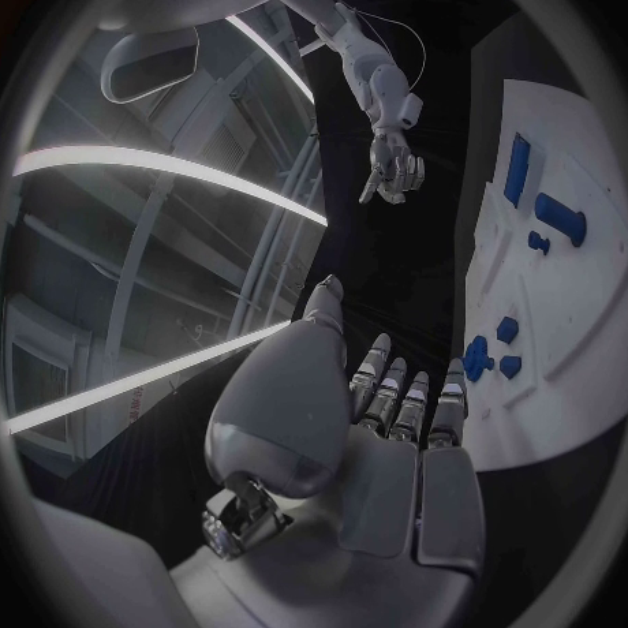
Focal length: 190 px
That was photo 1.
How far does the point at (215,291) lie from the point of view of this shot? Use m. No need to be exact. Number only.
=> 2.4
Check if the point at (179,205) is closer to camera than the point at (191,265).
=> Yes.
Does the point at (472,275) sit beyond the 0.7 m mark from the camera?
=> No.
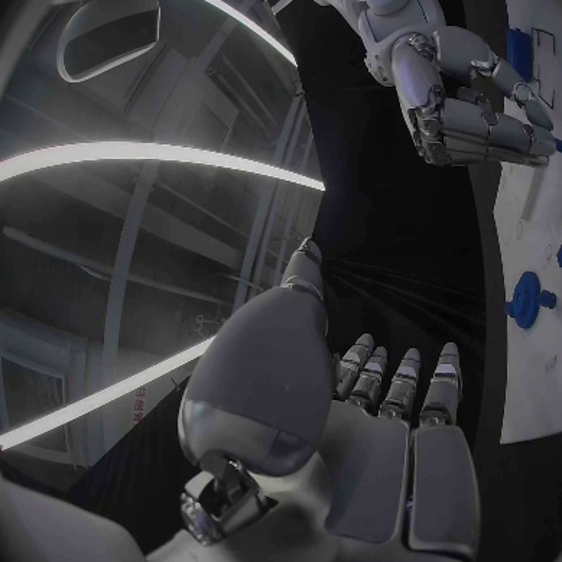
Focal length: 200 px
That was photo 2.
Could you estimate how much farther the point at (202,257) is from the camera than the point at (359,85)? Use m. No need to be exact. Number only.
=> 1.5
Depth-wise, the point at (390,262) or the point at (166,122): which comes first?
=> point at (390,262)
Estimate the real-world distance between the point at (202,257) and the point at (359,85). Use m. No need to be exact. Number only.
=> 2.3
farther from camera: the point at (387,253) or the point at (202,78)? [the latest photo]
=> point at (202,78)
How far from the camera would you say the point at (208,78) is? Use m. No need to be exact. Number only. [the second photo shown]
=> 2.1
